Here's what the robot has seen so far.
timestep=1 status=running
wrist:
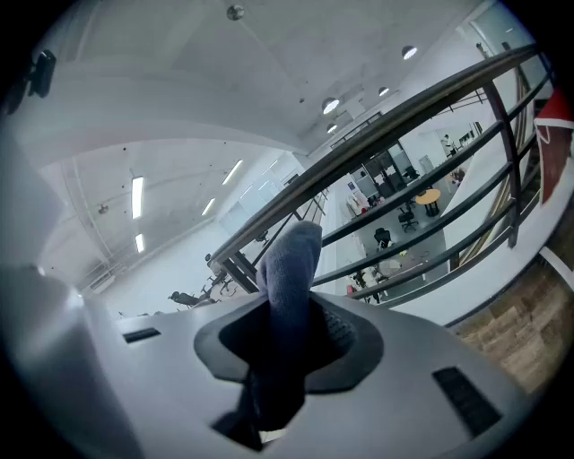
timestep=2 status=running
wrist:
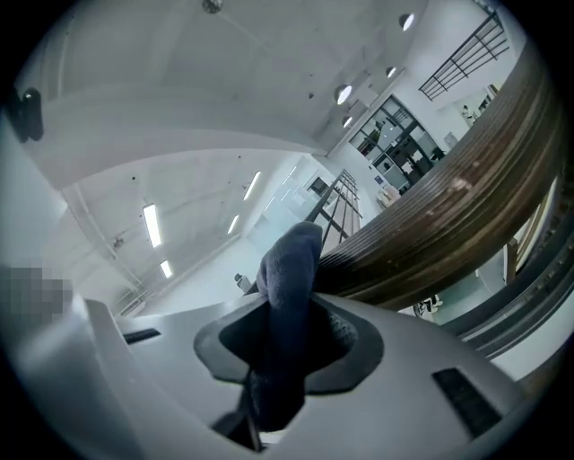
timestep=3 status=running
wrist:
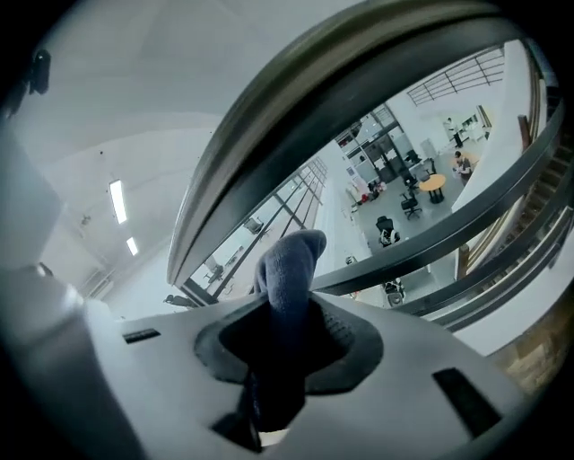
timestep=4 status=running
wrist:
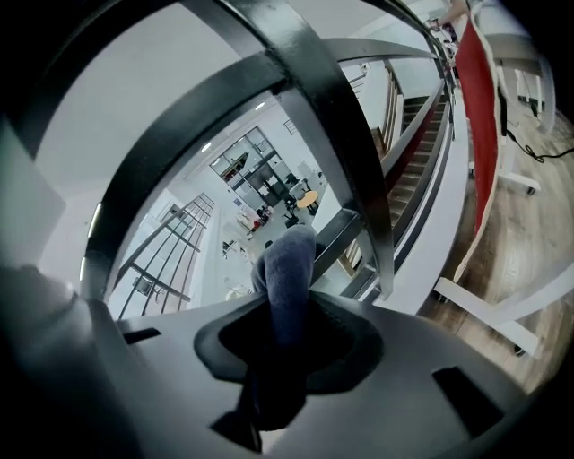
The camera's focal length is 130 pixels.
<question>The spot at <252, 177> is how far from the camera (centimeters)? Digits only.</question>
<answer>801.9</answer>
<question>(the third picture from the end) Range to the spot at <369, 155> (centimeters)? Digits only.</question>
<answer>636.5</answer>
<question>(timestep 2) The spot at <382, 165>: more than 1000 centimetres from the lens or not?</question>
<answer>no</answer>
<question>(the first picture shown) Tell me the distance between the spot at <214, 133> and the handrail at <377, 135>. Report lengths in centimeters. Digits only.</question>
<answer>189.7</answer>
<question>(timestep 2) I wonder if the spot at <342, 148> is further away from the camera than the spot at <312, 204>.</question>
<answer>yes</answer>
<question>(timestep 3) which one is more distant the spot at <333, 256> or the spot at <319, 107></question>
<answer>spot at <333, 256></answer>
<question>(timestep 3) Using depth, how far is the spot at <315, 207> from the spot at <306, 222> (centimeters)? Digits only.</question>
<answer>73.5</answer>
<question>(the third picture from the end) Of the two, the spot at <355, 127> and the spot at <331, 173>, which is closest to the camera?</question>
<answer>spot at <331, 173></answer>
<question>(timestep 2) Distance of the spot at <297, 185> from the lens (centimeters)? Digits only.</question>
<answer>540.8</answer>
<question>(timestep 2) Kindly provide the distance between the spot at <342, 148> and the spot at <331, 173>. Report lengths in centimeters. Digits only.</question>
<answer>344.1</answer>
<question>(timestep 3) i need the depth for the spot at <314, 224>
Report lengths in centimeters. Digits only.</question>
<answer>219.7</answer>
